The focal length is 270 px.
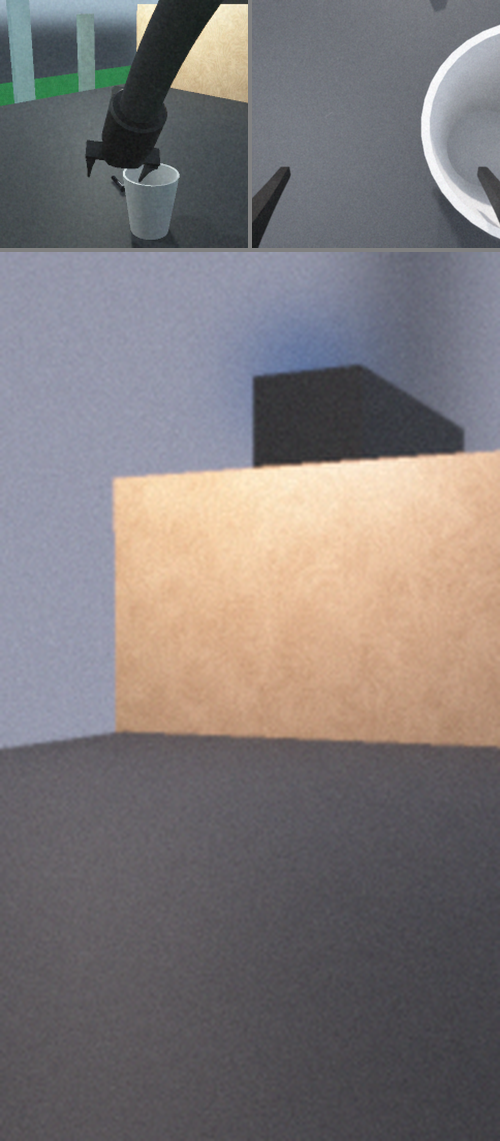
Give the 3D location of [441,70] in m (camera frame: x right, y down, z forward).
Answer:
(0.025, -0.020, 0.101)

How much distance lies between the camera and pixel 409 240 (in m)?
0.178

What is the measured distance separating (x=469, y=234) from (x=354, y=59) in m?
0.147

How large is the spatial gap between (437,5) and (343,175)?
143 mm

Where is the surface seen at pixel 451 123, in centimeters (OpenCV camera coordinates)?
(4.8, -0.1, 17.0)

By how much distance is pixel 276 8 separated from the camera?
0.229m

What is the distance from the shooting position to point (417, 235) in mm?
177

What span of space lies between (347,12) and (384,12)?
3.0 centimetres

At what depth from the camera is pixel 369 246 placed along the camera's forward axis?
0.597ft

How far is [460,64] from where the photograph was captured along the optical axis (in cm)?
10.7

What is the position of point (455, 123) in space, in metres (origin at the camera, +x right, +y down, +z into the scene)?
(0.054, -0.001, 0.180)

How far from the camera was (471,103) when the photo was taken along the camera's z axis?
0.164 meters

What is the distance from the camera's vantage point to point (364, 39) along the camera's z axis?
0.209 m

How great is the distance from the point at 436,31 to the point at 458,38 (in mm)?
17

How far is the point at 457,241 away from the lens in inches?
6.79

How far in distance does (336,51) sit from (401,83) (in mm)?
58

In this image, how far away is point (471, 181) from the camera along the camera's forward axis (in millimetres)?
173
